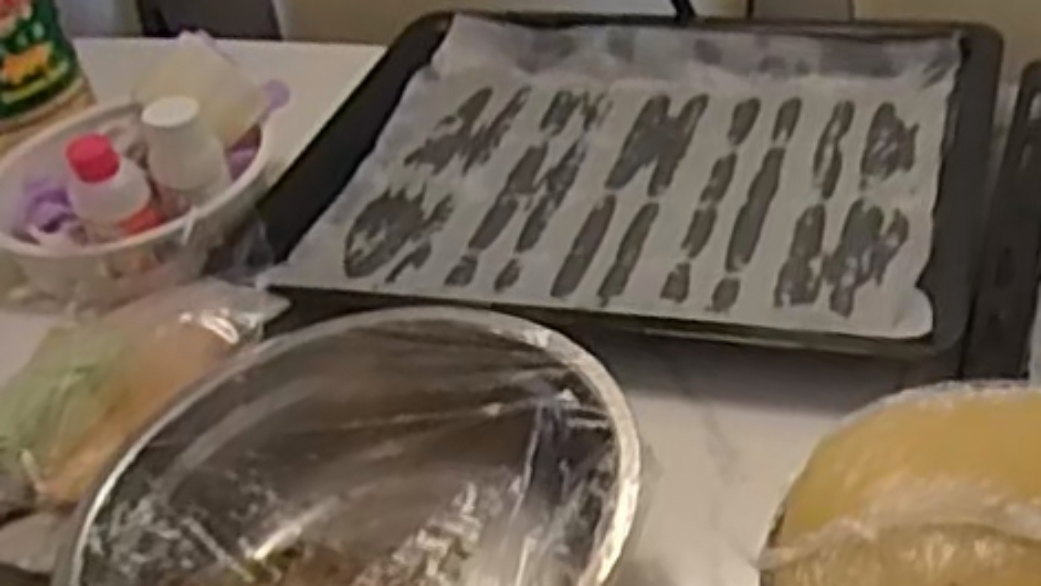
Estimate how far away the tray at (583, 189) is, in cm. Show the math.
Edge pixels: (266, 194), (983, 213)
True size ~ 40.5 cm
Apparent size = sqrt((983 - 266)**2 + (213 - 194)**2) = 717 px
Focal length ~ 1300 px
Distance = focal length * true size / apparent size = 1300 * 40.5 / 717 = 73.4 cm
